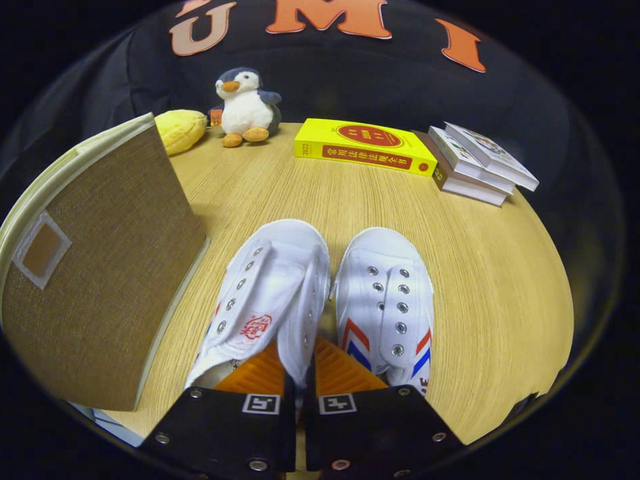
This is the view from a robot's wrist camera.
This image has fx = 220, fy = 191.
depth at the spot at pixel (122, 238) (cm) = 10.2
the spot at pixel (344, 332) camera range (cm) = 13.6
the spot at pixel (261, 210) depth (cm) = 27.4
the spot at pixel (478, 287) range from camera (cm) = 21.1
